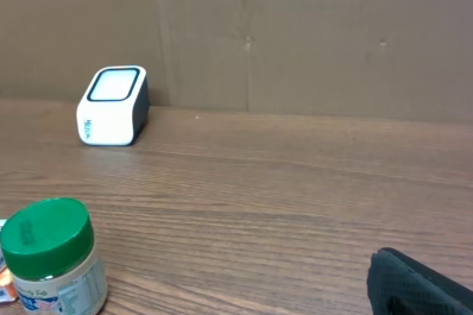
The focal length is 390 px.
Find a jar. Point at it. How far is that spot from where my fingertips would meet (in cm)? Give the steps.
Where the fingertips would meet: at (184, 265), depth ≈ 9.5 cm
Jar: at (48, 240), depth ≈ 26.9 cm
Forward = object depth − fingertip depth = 26.9 − 9.5 = 17.4 cm
Right of the fingertips ≈ -9.6 cm
Down from the fingertips ≈ 4.7 cm
Straight-line distance = √(forward² + right² + down²) = √(17.4² + (-9.6)² + 4.7²) = 20.4 cm
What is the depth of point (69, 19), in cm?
72.2
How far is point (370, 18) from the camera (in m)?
0.524
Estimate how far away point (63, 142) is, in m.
0.615
